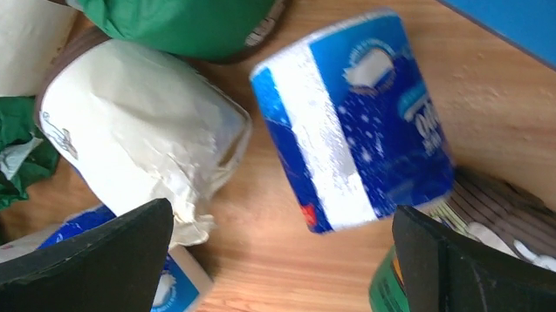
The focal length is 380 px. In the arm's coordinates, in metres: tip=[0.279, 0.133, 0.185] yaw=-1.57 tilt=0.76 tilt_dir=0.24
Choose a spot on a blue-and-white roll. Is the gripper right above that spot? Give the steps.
Blue-and-white roll: pixel (339, 86)
Going straight down, the gripper lands at: (313, 178)
Error right in the picture ≈ 0.015 m
Error up in the picture ≈ 0.051 m
Picture right, in the arm's axes = (cos(yaw), sin(yaw)) = (cos(-1.57), sin(-1.57)) = (0.001, -1.000)
Picture up, in the arm's axes = (-sin(yaw), cos(yaw)) = (1.000, 0.001)
Move = error right × picture right + error up × picture up = 0.015 × (0.001, -1.000) + 0.051 × (1.000, 0.001) = (0.051, -0.015) m
Goal = tip + move = (0.279, 0.133) + (0.051, -0.015) = (0.330, 0.118) m
Distance to move = √(0.051² + (-0.015)²) = 0.053 m
Lined up (within 0.02 m)? 0.053 ≥ 0.02, so no
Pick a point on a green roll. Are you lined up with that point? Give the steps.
Green roll: pixel (195, 6)
Going straight down, the gripper lands at: (313, 178)
Error right in the picture ≈ -0.065 m
Error up in the picture ≈ 0.097 m
Picture right, in the arm's axes = (cos(yaw), sin(yaw)) = (cos(-1.57), sin(-1.57)) = (0.001, -1.000)
Picture up, in the arm's axes = (-sin(yaw), cos(yaw)) = (1.000, 0.001)
Move = error right × picture right + error up × picture up = -0.065 × (0.001, -1.000) + 0.097 × (1.000, 0.001) = (0.097, 0.065) m
Goal = tip + move = (0.279, 0.133) + (0.097, 0.065) = (0.376, 0.198) m
Distance to move = √(0.097² + 0.065²) = 0.117 m
Lined up (within 0.02 m)? 0.117 ≥ 0.02, so no
